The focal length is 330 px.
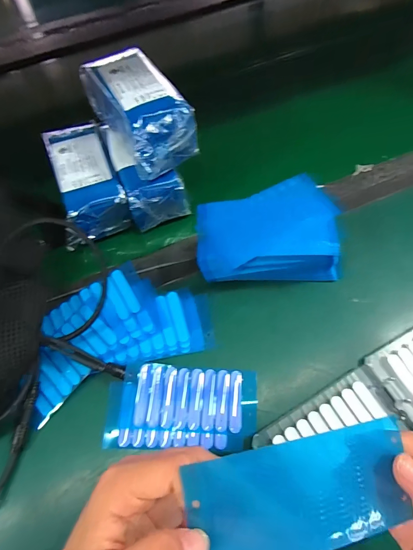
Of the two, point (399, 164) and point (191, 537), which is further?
point (399, 164)

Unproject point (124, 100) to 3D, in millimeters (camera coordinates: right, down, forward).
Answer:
(-72, -154, 288)

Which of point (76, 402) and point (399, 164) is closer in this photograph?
point (76, 402)

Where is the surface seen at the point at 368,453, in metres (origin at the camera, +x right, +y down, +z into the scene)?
(0.089, 0.098, 0.179)

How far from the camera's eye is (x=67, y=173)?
1.097 ft

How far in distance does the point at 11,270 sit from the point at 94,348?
9.7 centimetres

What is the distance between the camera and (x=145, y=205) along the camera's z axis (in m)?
0.34

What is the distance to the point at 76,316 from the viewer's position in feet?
1.05

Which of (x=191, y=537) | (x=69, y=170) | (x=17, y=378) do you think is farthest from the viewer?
(x=69, y=170)

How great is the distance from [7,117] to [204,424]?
724mm

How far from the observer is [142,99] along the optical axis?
288 millimetres

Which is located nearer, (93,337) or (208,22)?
(93,337)

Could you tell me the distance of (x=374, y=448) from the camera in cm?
17.9

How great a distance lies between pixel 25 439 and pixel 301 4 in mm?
1762

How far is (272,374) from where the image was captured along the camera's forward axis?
317mm

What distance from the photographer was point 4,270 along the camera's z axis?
0.875 feet

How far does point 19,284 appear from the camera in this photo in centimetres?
27.9

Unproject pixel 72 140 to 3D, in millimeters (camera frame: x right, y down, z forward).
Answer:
(-147, -148, 359)

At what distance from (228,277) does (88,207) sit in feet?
0.52

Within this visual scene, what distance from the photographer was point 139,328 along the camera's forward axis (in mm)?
309

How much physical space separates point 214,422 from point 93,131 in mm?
331

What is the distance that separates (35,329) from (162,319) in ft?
0.37

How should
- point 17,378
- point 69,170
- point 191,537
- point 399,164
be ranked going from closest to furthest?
point 191,537
point 17,378
point 69,170
point 399,164
